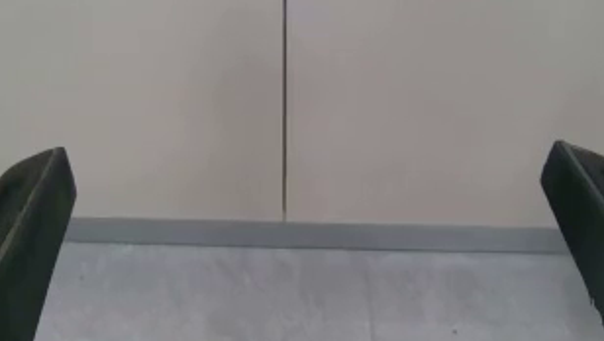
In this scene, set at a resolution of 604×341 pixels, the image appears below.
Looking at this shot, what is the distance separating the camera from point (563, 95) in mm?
763

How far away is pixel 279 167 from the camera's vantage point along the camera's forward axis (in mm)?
835

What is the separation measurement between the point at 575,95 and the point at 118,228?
0.67 metres

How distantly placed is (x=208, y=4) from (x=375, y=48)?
18.8 centimetres

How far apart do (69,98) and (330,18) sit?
12.77 inches

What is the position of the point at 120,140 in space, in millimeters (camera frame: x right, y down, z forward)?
(-231, -38, 797)

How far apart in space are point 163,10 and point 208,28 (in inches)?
2.02

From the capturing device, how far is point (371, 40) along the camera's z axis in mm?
707

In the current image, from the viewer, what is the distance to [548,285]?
981 millimetres

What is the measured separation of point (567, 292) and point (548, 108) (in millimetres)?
342

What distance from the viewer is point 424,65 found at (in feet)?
2.40

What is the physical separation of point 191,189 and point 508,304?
0.50 metres

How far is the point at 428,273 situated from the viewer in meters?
0.99

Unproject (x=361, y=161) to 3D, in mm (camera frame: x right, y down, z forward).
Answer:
(75, -11, 832)

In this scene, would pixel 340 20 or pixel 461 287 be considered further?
pixel 461 287

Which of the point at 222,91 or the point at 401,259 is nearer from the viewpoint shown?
the point at 222,91

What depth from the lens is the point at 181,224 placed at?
3.172 feet

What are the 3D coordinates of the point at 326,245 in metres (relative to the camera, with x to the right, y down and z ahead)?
(0.036, 0.120, 1.011)

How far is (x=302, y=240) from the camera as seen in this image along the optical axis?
1004mm

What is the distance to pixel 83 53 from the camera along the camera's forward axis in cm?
71.2
